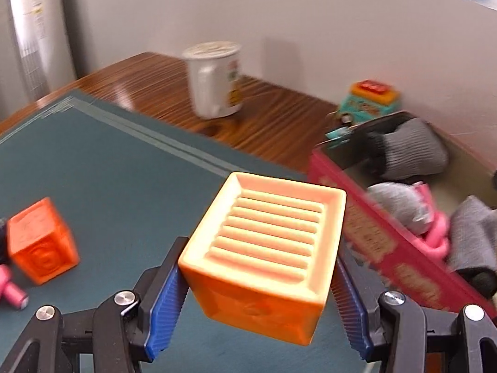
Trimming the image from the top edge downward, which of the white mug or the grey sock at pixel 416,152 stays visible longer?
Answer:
The grey sock.
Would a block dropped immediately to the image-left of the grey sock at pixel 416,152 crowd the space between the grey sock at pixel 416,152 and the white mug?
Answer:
Yes.
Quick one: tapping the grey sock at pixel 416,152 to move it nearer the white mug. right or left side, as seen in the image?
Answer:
Right.
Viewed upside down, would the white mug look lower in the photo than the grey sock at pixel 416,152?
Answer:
Yes.
